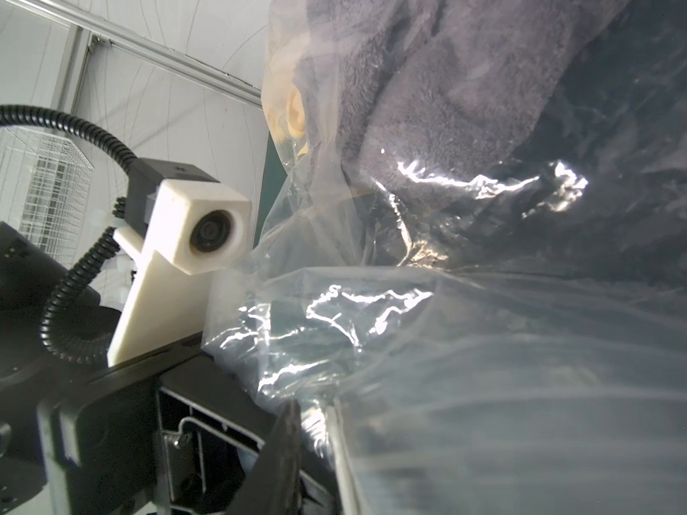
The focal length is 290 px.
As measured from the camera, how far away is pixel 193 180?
108mm

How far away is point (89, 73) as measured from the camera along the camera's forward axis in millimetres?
571

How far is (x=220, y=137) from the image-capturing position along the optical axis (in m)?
0.718

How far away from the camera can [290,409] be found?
8.8 cm

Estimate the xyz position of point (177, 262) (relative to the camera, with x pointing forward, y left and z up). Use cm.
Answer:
(10.1, 6.1, -0.2)

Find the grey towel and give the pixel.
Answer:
[423,112]

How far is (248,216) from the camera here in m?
0.113

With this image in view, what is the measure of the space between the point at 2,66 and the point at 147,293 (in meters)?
0.763

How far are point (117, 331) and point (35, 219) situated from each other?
0.650m

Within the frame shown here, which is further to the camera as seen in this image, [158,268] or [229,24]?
[229,24]

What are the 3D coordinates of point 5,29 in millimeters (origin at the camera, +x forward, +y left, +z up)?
(493, 639, 400)

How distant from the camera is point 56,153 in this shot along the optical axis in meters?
0.524

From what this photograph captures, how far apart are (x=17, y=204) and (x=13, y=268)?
58.2cm

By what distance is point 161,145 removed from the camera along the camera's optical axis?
2.121 feet

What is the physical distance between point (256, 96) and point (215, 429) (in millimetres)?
779

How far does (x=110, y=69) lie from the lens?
23.27 inches

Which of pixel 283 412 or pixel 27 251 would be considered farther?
pixel 27 251

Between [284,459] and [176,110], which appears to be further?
[176,110]
